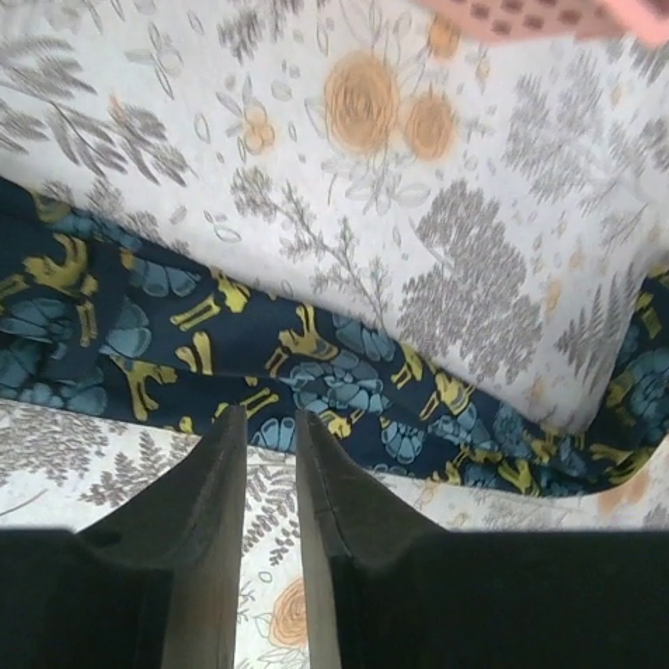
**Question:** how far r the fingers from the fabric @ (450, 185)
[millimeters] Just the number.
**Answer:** 187

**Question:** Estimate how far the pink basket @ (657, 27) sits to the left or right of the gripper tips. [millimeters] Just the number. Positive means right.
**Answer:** +132

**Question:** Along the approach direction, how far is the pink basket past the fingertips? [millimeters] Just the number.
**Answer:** 136

